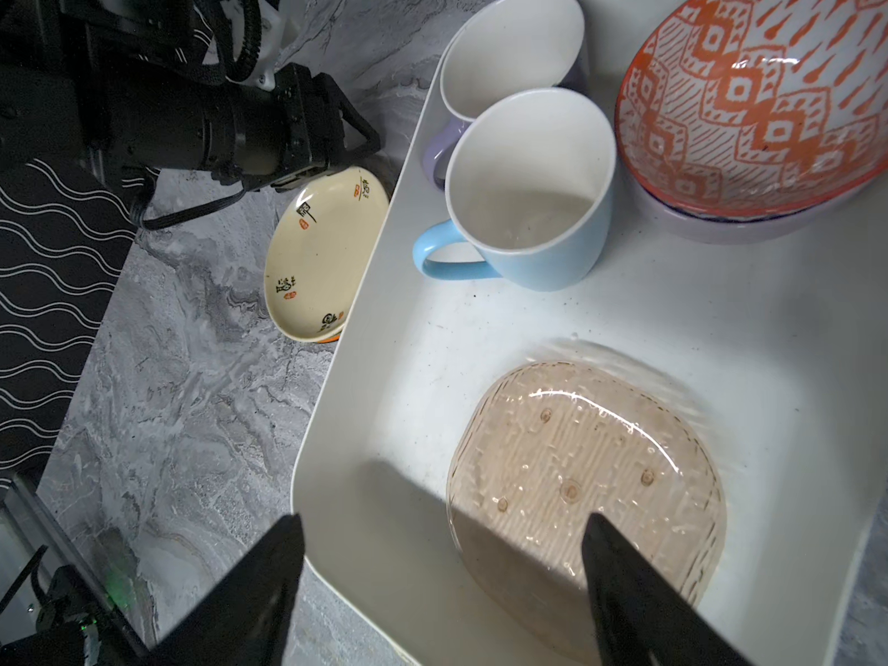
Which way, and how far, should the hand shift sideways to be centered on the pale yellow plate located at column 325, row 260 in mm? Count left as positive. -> 107
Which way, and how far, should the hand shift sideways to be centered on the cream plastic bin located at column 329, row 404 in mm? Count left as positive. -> 72
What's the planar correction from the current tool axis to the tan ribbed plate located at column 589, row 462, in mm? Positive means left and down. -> -97, 93
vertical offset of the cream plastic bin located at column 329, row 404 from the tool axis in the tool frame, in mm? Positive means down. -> 71
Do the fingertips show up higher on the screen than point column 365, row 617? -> yes
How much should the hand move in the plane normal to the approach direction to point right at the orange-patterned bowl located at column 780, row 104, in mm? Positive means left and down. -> -182, -95
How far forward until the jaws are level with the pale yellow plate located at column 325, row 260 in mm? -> 286
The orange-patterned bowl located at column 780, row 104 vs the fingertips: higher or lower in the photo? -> higher
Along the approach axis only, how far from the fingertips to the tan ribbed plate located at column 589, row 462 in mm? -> 112
